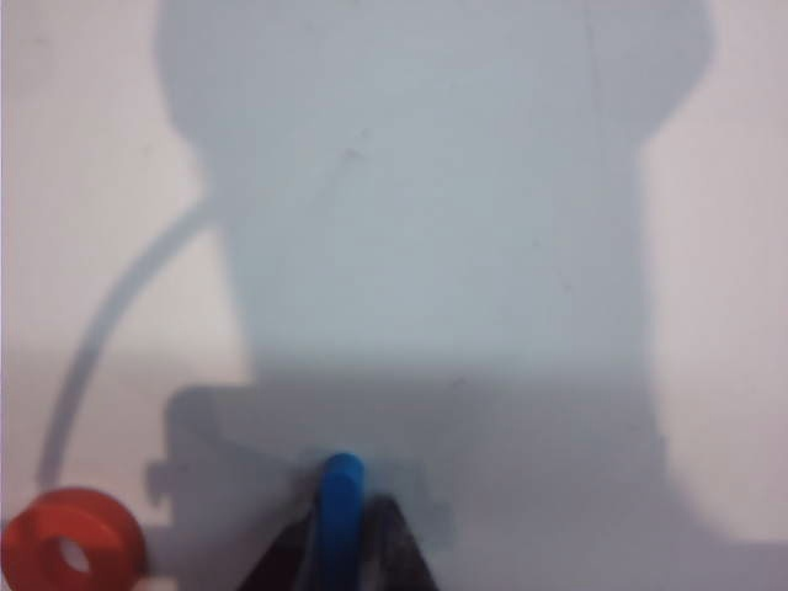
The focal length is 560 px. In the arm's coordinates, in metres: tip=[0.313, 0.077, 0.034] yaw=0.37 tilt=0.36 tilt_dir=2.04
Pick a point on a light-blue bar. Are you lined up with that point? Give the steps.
Light-blue bar: at (341, 511)
Going straight down, the gripper lands at: (348, 511)
Gap right in the image ~ 0.000 m
Gap up in the image ~ 0.003 m
Image right, in the arm's axes = (cos(yaw), sin(yaw)) = (cos(0.37), sin(0.37)) = (0.932, 0.362)
Image up, in the arm's axes = (-sin(yaw), cos(yaw)) = (-0.362, 0.932)
Move = gap right * image right + gap up * image up = 0.000 * (0.932, 0.362) + 0.003 * (-0.362, 0.932) = (-0.001, 0.003) m
New position = tip + move = (0.313, 0.077) + (-0.001, 0.003) = (0.312, 0.080) m
Distance to move = sqrt((-0.001)**2 + 0.003**2) = 0.003 m
Lined up (within 0.02 m)? 0.003 < 0.02, so yes
